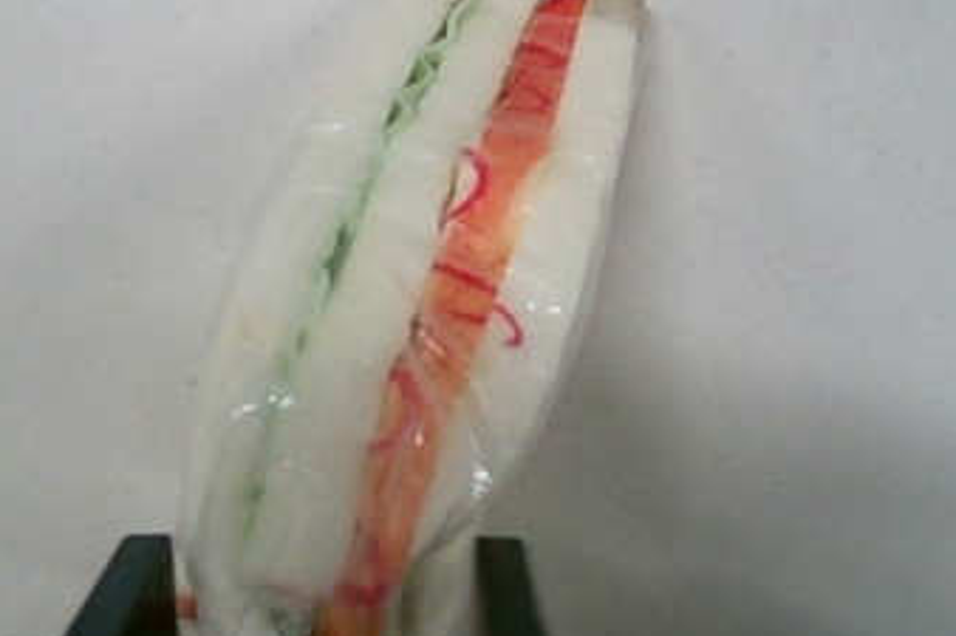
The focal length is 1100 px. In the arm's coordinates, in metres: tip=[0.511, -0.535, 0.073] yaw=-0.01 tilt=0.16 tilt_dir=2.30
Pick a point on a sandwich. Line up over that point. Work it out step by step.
Sandwich: pixel (403, 312)
Where the gripper would land: (327, 588)
Gap right in the picture ≈ 0.013 m
Gap up in the picture ≈ 0.042 m
Picture right, in the arm's axes = (cos(yaw), sin(yaw)) = (cos(-0.01), sin(-0.01)) = (1.000, -0.010)
Picture up, in the arm's axes = (-sin(yaw), cos(yaw)) = (0.010, 1.000)
Move = gap right × picture right + gap up × picture up = 0.013 × (1.000, -0.010) + 0.042 × (0.010, 1.000) = (0.013, 0.042) m
Goal = tip + move = (0.511, -0.535) + (0.013, 0.042) = (0.524, -0.493) m
Length of the move = √(0.013² + 0.042²) = 0.044 m
Lined up before moving (within 0.02 m)? 0.044 ≥ 0.02, so no
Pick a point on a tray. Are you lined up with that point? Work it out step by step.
Tray: pixel (909, 252)
Where the gripper would land: (327, 588)
Gap right in the picture ≈ 0.106 m
Gap up in the picture ≈ 0.046 m
Picture right, in the arm's axes = (cos(yaw), sin(yaw)) = (cos(-0.01), sin(-0.01)) = (1.000, -0.010)
Picture up, in the arm's axes = (-sin(yaw), cos(yaw)) = (0.010, 1.000)
Move = gap right × picture right + gap up × picture up = 0.106 × (1.000, -0.010) + 0.046 × (0.010, 1.000) = (0.106, 0.045) m
Goal = tip + move = (0.511, -0.535) + (0.106, 0.045) = (0.617, -0.490) m
Length of the move = √(0.106² + 0.045²) = 0.115 m
Lined up (within 0.02 m)? 0.115 ≥ 0.02, so no
